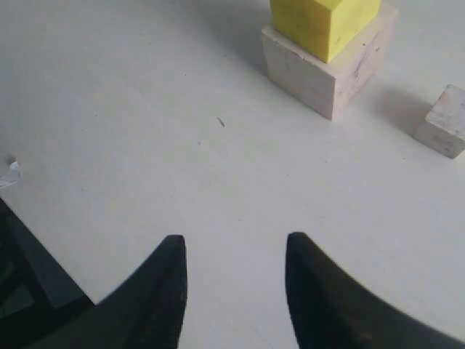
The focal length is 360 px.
<question>Pulling the smallest cube at pixel (441,131) to centre it in the picture: is the leading edge its left or right side?</question>
<answer>left</answer>
<question>Pulling the yellow cube at pixel (322,25) to centre it in the picture: is the leading edge its left or right side?</question>
<answer>left</answer>
